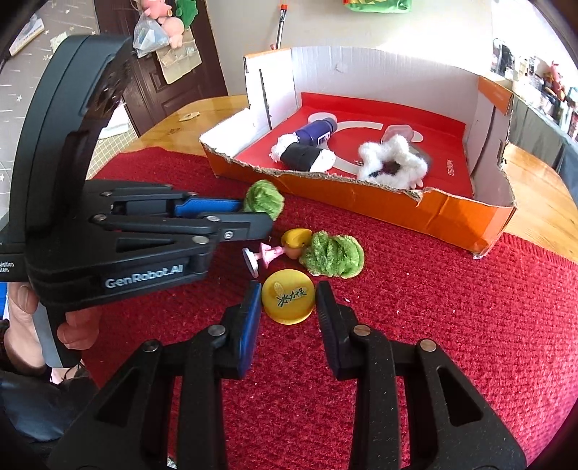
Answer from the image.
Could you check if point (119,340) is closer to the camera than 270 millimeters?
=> Yes.
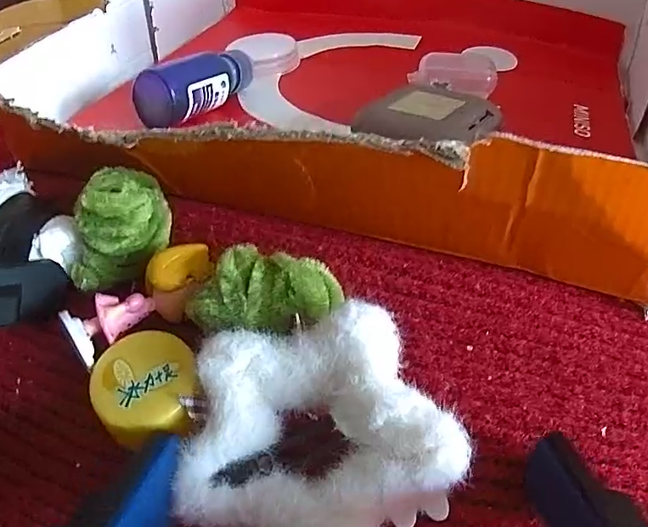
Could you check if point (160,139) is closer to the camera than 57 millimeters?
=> No.
